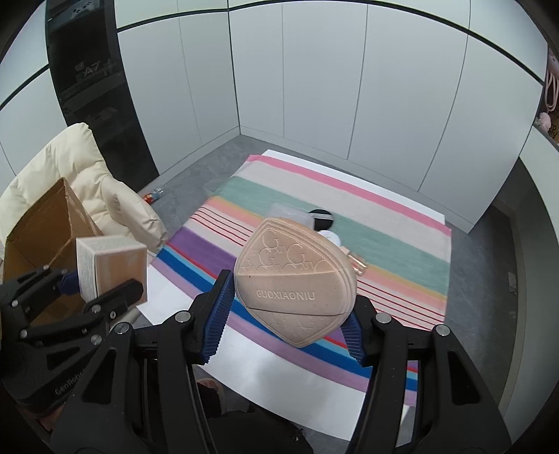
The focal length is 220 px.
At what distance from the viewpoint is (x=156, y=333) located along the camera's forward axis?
0.068 m

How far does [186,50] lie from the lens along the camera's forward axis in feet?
2.866

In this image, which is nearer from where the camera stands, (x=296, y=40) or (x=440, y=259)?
(x=440, y=259)

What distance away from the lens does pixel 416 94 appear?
28.50 inches

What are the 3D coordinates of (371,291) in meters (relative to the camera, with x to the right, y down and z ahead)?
(0.160, 0.126, 0.341)

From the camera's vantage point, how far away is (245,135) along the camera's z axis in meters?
1.619

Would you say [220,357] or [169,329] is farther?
[220,357]

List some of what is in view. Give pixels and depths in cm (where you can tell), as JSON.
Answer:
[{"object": "grey floor", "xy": [209, 164], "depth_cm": 137.4}, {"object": "open brown cardboard box", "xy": [42, 230]}, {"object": "white counter", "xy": [265, 380], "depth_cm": 25.2}, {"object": "cream padded chair", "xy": [87, 181]}]

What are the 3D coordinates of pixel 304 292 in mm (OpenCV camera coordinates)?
(11, 32, 91)

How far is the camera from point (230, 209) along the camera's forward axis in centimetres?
47.0

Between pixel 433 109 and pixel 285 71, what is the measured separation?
0.836 m

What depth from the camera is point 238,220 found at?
44.9cm

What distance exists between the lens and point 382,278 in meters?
0.355

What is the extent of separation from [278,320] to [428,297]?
0.370m

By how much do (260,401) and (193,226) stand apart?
1.190ft

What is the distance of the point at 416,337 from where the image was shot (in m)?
0.064

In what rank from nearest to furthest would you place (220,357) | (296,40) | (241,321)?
(220,357) < (241,321) < (296,40)

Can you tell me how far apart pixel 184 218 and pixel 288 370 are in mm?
985
